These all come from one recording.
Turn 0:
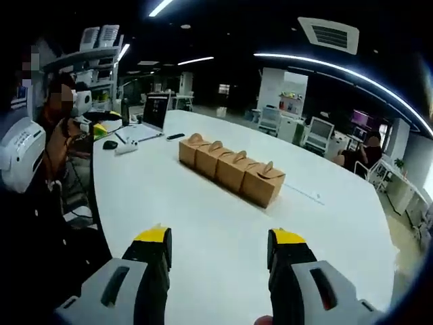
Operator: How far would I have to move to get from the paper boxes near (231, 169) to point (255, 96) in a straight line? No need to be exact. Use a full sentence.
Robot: A string stretched from the paper boxes near (231, 169) to point (255, 96) would measure 17 feet.
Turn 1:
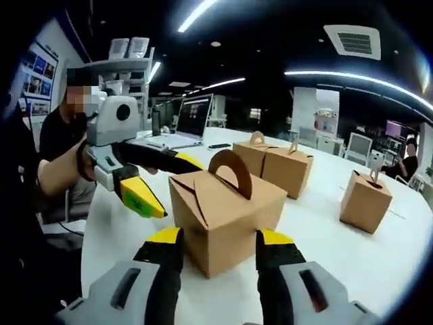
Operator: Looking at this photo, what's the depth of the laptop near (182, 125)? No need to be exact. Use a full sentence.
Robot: The laptop near (182, 125) sits 3 feet from the camera.
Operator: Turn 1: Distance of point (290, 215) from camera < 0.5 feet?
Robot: no
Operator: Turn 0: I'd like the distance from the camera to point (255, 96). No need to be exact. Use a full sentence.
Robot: By my estimate, point (255, 96) is 16 feet from the camera.
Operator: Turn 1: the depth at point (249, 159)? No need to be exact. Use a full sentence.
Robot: Along the camera's viewing axis, point (249, 159) is 1 foot out.
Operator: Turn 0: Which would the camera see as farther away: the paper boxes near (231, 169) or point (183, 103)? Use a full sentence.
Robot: Between the paper boxes near (231, 169) and point (183, 103), the object deeper in the scene is point (183, 103).
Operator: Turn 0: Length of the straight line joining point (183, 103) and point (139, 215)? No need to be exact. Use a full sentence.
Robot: The vector from point (183, 103) to point (139, 215) has a length of 19 feet.
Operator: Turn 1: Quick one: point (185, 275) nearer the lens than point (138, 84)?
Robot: yes
